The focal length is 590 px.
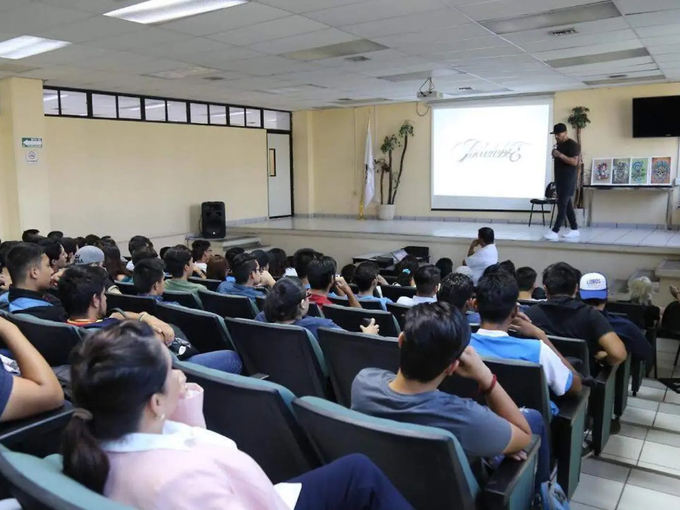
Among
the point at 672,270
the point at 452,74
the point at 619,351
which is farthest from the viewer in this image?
the point at 452,74

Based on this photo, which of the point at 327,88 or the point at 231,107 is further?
the point at 231,107

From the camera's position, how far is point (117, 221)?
9760 millimetres

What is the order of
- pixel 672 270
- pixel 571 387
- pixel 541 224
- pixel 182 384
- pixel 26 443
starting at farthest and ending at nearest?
pixel 541 224 > pixel 672 270 > pixel 571 387 > pixel 26 443 > pixel 182 384

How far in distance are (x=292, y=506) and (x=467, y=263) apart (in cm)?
582

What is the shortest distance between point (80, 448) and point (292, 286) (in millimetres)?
1795

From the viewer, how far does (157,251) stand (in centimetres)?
1055

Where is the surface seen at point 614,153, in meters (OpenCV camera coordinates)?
(4.71, -1.75, 10.47)

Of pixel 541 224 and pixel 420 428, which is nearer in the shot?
pixel 420 428

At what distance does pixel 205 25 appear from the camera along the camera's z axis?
17.8ft

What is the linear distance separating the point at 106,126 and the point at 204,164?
2220 mm

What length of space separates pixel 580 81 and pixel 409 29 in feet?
16.2

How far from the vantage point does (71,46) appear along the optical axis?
6016 mm

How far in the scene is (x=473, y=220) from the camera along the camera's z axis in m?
11.9

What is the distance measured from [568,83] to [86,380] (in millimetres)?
10227

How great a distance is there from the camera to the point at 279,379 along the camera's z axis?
2.88 meters

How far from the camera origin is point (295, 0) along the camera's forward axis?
476cm

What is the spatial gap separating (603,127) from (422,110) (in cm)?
345

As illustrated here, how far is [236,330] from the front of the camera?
2850 millimetres

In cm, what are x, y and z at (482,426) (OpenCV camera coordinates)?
(39, 47, 165)

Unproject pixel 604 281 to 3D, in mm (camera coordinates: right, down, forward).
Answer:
(1478, 151, 3406)

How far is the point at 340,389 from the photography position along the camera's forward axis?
274 centimetres

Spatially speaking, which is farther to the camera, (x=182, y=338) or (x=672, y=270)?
(x=672, y=270)
